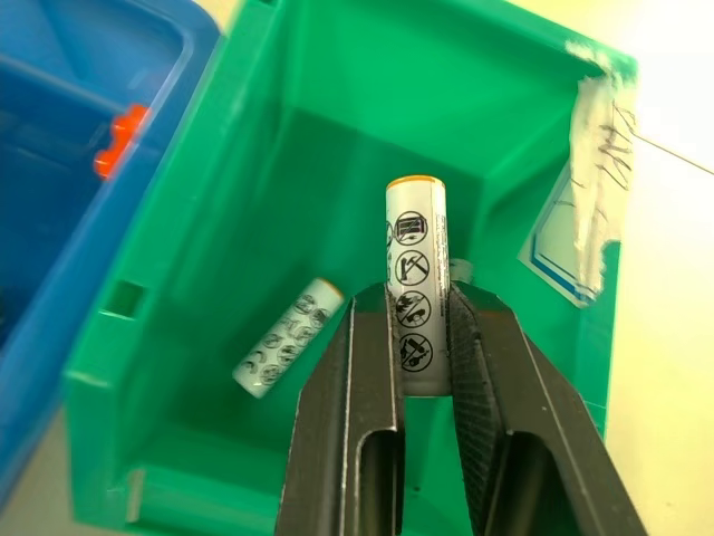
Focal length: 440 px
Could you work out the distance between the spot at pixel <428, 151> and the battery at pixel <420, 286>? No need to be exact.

Measured point to point, the spot at pixel <428, 151> and the battery at pixel <420, 286> are 14 centimetres apart.

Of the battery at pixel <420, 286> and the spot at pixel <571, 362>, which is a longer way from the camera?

Ranking the battery at pixel <420, 286> and the spot at pixel <571, 362> by depth, the farther comes out as the spot at pixel <571, 362>.

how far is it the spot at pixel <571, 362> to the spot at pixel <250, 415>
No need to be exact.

The spot at pixel <250, 415> lies at a distance from the spot at pixel <571, 362> of about 11 centimetres.

